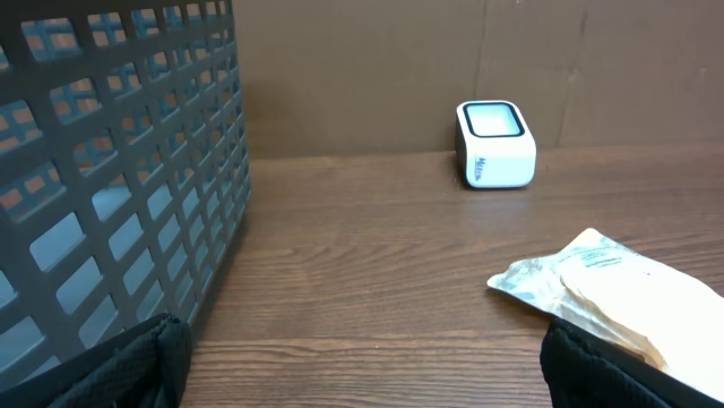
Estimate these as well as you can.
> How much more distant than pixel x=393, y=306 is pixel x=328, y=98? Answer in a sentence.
Pixel x=328, y=98 is 0.260 meters farther back.
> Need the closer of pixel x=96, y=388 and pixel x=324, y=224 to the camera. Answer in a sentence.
That's pixel x=96, y=388.
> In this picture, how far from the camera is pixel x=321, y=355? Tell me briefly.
0.285 meters or so.
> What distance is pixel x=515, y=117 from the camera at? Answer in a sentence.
Pixel x=515, y=117 sits about 0.508 meters away.
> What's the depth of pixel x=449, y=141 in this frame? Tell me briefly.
About 0.614 meters.
